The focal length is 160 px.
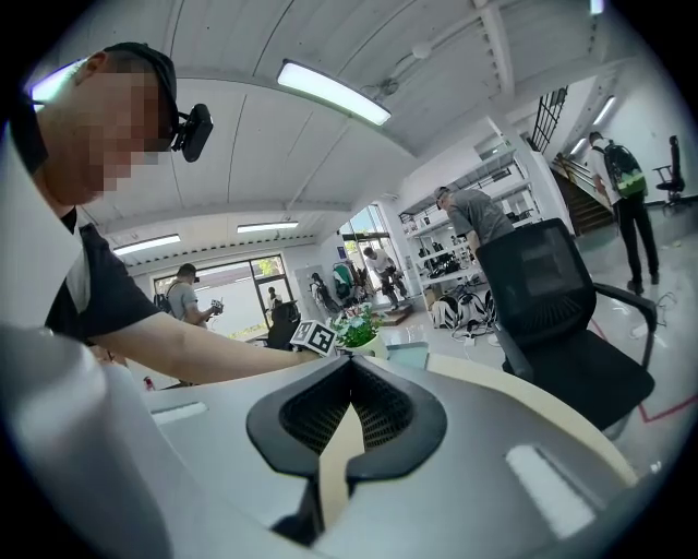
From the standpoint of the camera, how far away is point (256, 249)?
13.154 ft

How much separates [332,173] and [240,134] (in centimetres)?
153.7

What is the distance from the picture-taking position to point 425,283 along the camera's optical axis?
2.351 meters

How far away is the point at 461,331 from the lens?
1699 mm

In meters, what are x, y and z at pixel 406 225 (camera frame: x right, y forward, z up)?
(0.851, 2.477, 0.752)

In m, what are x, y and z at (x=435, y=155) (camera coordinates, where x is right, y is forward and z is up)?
(1.432, 2.299, 2.018)

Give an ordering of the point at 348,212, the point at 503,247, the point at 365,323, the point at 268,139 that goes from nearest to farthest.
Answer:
the point at 365,323
the point at 503,247
the point at 268,139
the point at 348,212

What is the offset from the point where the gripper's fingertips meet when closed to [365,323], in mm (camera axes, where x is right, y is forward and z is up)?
(44, 331, -85)

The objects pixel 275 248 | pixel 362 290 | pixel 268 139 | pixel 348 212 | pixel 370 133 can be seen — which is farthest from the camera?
pixel 362 290

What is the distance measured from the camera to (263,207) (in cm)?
254.3

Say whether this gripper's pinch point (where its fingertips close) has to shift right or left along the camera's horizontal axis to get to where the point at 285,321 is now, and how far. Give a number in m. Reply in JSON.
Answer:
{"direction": "left", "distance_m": 0.544}

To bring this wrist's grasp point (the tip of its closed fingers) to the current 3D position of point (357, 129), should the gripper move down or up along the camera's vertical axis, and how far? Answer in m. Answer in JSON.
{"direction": "up", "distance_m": 1.743}

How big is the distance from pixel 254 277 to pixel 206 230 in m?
1.804

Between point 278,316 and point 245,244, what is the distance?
3.595 m

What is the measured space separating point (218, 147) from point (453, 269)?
344.8 cm

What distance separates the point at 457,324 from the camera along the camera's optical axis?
1.809m

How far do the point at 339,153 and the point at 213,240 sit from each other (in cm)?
323.8

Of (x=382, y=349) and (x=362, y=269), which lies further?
(x=362, y=269)

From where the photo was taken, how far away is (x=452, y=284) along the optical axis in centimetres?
280.6

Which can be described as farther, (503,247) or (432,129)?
(432,129)

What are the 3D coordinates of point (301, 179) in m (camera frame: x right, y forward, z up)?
(-0.825, 2.408, 1.519)

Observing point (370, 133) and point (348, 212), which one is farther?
point (348, 212)

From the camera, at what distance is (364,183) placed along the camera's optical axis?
3.136 metres

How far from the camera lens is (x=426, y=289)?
7.674 ft

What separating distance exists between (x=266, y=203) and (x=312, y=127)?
62.00 inches

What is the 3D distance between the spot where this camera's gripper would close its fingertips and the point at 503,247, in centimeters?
81.6

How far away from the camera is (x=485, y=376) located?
0.762ft
